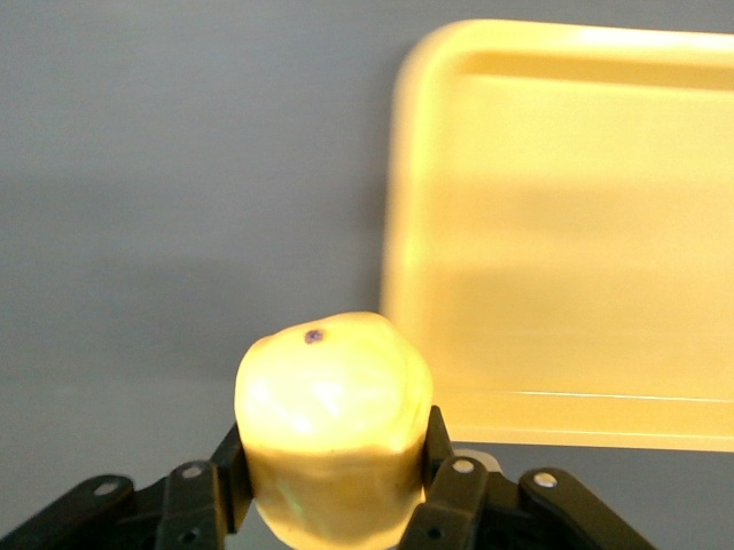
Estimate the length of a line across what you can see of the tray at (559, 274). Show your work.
Real size: about 26.9 cm
Edge pixels: (555, 444), (571, 25)
Size in pixels = sqrt((571 - 555)^2 + (444 - 25)^2) = 419 px
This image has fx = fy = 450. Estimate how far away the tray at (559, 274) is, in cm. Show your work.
Distance = focal length * real size / size in pixels = 450 * 26.9 / 419 = 28.9 cm
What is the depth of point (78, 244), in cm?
29.6
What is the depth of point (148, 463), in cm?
37.0
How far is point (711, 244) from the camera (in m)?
0.290
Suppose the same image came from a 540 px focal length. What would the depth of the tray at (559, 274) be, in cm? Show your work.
Distance = focal length * real size / size in pixels = 540 * 26.9 / 419 = 34.7 cm
